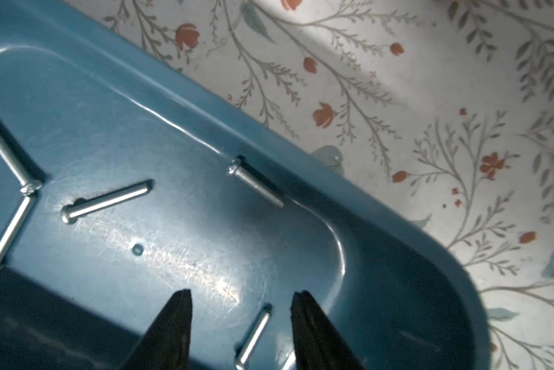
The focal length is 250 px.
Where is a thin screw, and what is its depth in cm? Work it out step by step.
Location: (244, 176)
Opposite edges: (230, 164), (280, 197)
Span in the image = sqrt((280 - 230)^2 + (197 - 164)^2) = 60 px
Actual span ≈ 3.1 cm
Depth = focal length * actual span / span in the image = 250 * 3.1 / 60 = 12.9 cm
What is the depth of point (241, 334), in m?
0.141
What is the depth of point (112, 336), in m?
0.138
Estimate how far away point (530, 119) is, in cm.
13.4
